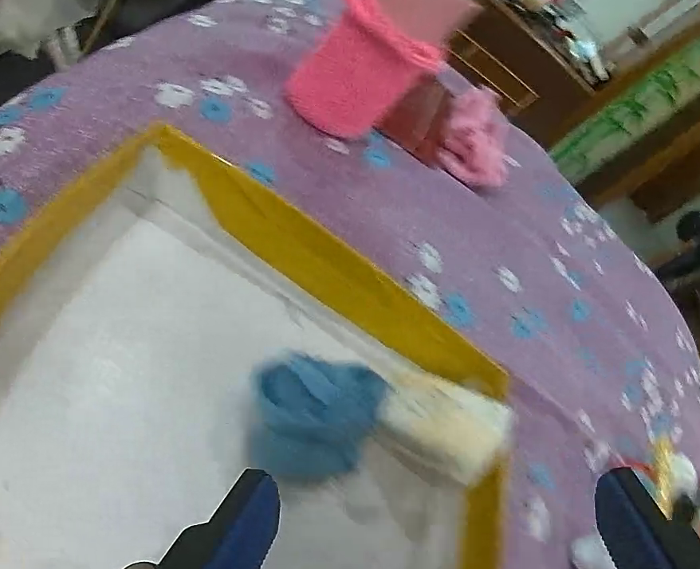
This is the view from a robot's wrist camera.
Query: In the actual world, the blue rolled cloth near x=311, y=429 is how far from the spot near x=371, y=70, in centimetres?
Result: 25.1 centimeters
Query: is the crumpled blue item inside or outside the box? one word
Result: inside
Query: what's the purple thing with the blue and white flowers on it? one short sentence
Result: It's a floral cloth spread out as a cover.
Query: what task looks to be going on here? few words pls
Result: sorting small items with a box
